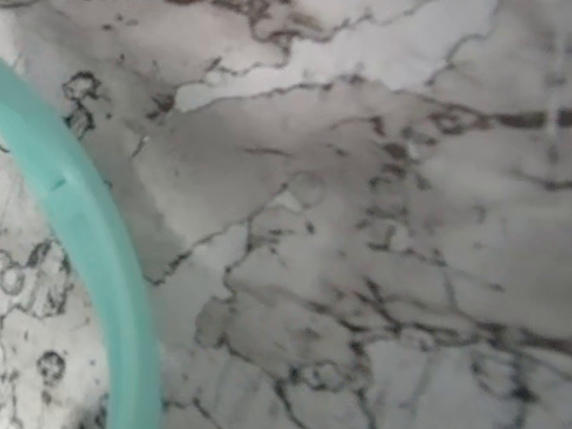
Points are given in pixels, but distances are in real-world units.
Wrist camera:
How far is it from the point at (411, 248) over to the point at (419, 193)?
0.8 cm.
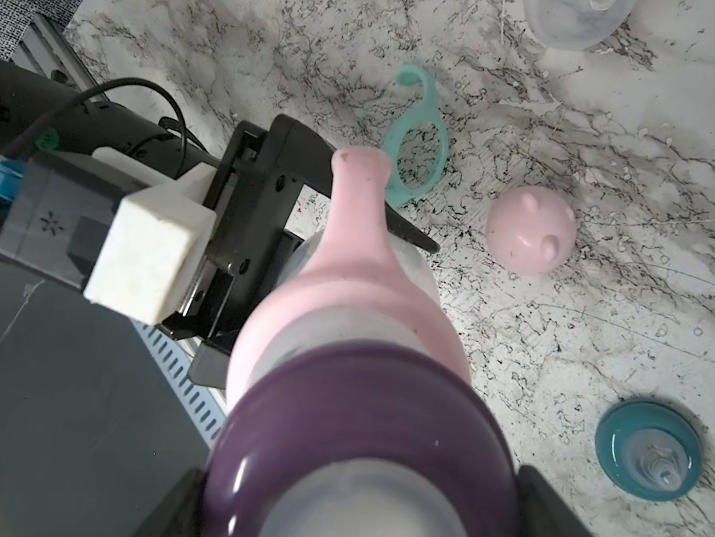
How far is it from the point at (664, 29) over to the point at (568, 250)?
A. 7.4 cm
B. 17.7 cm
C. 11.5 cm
B.
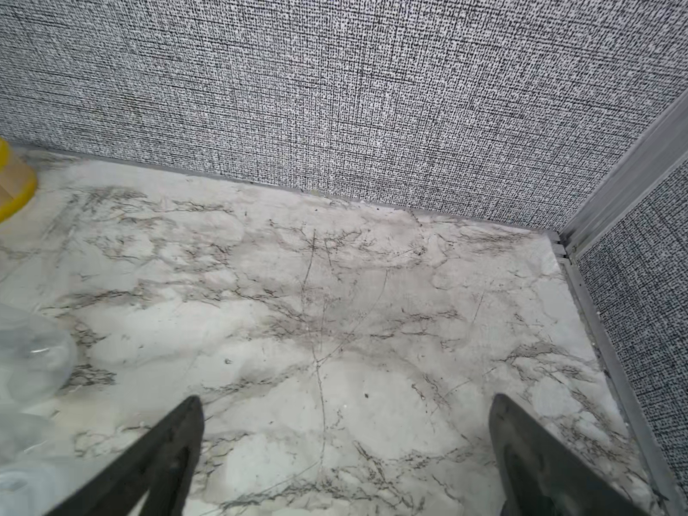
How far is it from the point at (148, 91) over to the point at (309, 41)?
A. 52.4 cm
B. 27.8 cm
B.
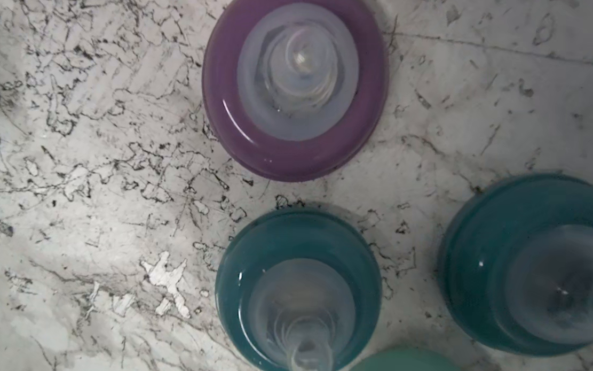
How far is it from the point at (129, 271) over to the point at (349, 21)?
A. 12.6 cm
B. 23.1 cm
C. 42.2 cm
A.
